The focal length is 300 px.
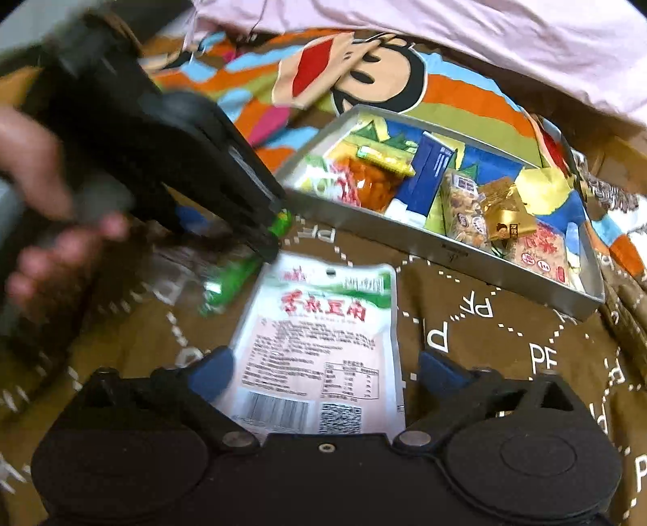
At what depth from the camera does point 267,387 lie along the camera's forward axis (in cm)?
14.3

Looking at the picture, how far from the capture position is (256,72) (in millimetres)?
437

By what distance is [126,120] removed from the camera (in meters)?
0.08

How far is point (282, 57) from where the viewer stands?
1.495 ft

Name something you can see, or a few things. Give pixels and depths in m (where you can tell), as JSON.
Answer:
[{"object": "grey tin tray", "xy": [477, 263], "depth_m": 0.239}, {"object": "pink sheet", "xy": [465, 28]}, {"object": "white tofu packet", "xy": [324, 344], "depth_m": 0.172}]

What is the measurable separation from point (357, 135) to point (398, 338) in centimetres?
33.6

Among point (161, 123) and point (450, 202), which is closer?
point (161, 123)

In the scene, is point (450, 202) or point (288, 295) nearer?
point (288, 295)

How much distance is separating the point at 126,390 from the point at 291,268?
6.18 inches

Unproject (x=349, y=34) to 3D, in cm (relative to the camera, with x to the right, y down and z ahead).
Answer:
(4.7, -51.8, 48.7)

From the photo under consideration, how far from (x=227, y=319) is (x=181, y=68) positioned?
2.037ft

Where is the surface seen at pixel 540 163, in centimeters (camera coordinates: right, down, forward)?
(37.1, -20.0, 40.2)

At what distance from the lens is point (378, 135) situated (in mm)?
418

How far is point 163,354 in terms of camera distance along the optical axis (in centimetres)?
14.3

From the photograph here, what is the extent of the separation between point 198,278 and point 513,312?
24.0 cm

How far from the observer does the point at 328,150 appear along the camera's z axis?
374mm

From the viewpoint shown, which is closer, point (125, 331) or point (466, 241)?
point (125, 331)

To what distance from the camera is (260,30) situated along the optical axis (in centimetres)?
59.2
